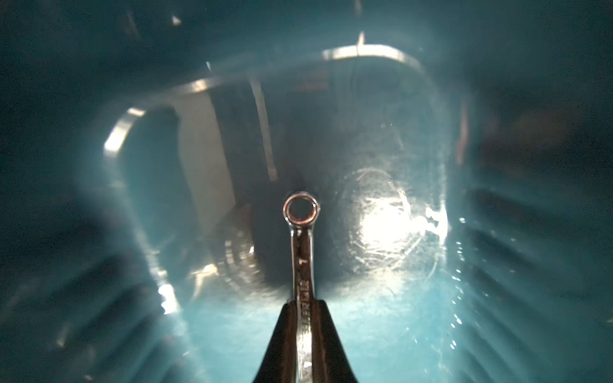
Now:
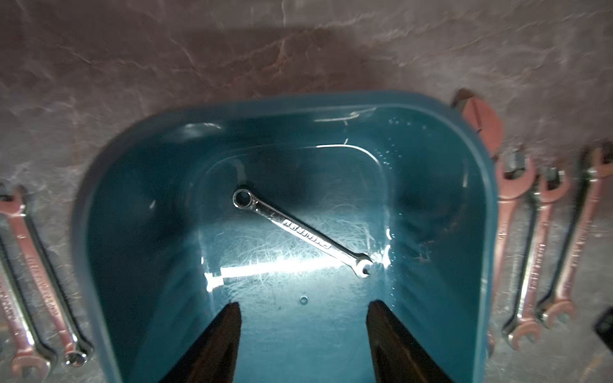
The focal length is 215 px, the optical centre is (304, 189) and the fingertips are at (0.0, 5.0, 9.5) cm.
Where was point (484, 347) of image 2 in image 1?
out of view
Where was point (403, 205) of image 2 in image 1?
[484, 162]
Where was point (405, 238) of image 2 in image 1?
[482, 222]
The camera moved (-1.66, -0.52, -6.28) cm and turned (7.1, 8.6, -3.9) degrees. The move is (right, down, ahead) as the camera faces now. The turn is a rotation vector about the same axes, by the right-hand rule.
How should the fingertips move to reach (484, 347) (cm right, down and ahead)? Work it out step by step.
Match in image 1: out of view, so can't triangulate
Depth by eye ≈ 10.6 cm
Right of the camera ≈ 8.9 cm
Down from the camera ≈ 7.3 cm
From the fingertips = (right, down, depth) - fingertips = (8.9, 7.3, 10.6) - (0.0, 5.0, 9.5) = (8.9, 2.3, 1.1) cm
Between the fingers? no
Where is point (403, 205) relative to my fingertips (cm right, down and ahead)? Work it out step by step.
Match in image 1: (484, 162)
Lens distortion: small
With the camera's turn undone = (484, 162) rotated by (-7.1, -8.6, 3.9) degrees = (435, 200)
Parallax in x = 435 - 403 = 32 px
Pixels from centre = 435 - 304 = 131 px
Depth = (focal length · move right - pixels from centre · move ahead) / parallax = (215 · (-1.66) - 131 · (-6.28)) / 32 = (-356.9 - (-822.68)) / 32 = 465.78 / 32 = 14.6 cm
Right of the camera = (x - centre x) · depth / focal length = (403 - 304) · 14.6 / 215 = 6.7 cm
Down from the camera = (y - centre y) · depth / focal length = (205 - 189) · 14.6 / 215 = 1.1 cm
From the fingertips = (right, down, depth) - fingertips = (6.7, 1.1, 14.6) - (0.0, 5.0, 9.5) = (6.7, -3.9, 5.1) cm
Between the fingers? no
